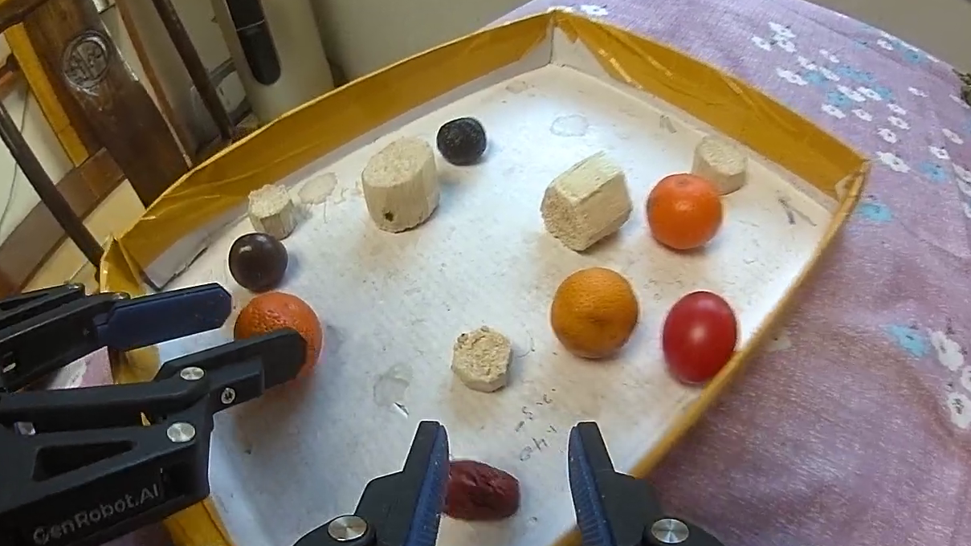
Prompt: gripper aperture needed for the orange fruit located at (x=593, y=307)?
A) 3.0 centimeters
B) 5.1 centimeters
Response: A

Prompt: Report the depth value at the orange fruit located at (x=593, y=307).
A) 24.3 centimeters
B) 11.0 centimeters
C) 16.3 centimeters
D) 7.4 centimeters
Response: C

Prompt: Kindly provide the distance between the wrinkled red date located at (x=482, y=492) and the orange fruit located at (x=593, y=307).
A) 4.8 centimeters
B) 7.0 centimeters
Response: B

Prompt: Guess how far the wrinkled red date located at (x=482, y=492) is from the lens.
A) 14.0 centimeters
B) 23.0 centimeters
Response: A

